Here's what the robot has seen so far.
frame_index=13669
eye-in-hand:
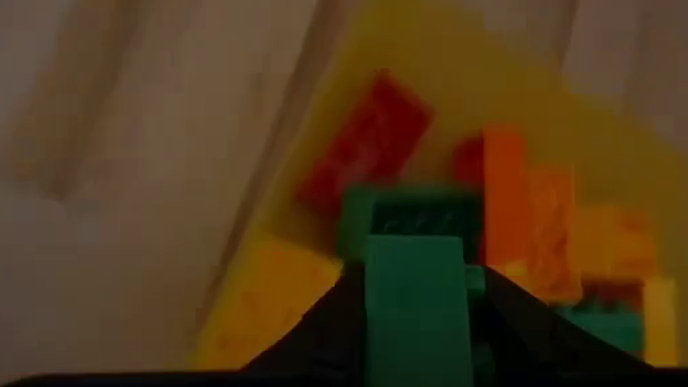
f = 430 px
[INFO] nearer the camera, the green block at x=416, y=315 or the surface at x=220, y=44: The green block at x=416, y=315
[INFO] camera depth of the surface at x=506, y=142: 18.2cm
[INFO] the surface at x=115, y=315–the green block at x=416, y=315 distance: 14.7cm
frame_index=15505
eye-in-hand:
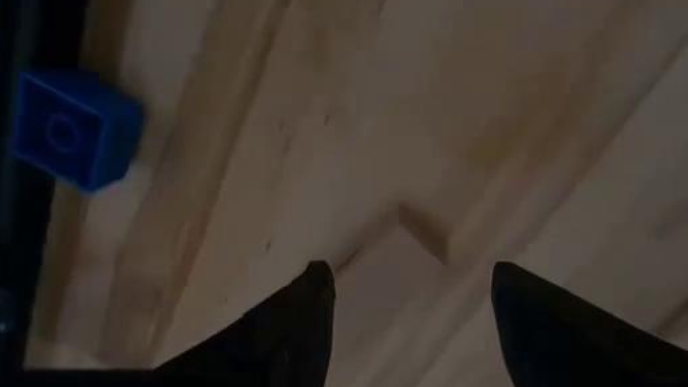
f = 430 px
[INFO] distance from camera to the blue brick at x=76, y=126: 15.5cm
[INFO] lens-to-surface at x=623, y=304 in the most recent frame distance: 15.1cm
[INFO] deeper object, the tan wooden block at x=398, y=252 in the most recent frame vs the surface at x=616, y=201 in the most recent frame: The tan wooden block at x=398, y=252 in the most recent frame
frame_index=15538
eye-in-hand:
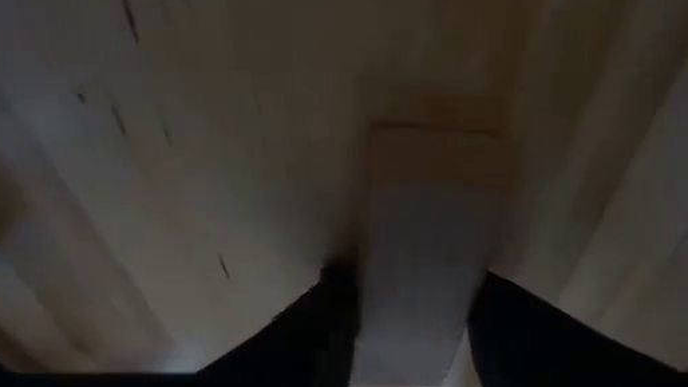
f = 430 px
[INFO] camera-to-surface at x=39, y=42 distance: 7.3cm
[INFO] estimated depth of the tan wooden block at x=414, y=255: 8.3cm
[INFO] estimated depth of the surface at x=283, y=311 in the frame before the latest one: 7.7cm
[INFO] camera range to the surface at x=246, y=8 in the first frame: 20.6cm
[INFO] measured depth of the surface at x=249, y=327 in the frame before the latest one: 7.1cm
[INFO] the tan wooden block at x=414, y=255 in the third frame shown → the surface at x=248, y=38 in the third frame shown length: 4.8cm
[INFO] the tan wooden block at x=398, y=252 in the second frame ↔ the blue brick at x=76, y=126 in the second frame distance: 12.1cm
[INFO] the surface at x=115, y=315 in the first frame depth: 17.8cm
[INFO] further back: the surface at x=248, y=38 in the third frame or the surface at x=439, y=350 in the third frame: The surface at x=439, y=350 in the third frame
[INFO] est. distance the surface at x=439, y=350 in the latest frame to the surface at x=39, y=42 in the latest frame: 10.0cm
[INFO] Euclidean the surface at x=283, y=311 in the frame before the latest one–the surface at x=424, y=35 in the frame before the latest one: 9.9cm
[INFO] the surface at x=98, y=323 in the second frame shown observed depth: 22.1cm
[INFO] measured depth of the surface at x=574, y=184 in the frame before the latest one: 14.1cm
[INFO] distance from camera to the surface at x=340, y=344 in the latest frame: 7.6cm
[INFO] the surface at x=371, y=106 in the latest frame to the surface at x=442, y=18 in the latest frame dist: 1.8cm
